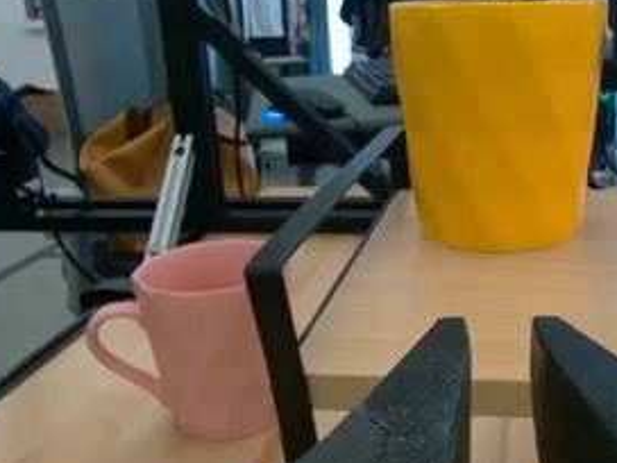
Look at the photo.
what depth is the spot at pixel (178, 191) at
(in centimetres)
about 77.5cm

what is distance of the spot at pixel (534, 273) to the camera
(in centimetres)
about 26.9cm

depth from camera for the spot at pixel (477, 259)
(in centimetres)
about 28.8cm

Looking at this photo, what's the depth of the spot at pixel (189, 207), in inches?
about 32.2in

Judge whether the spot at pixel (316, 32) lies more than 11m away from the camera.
no

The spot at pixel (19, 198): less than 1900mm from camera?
yes

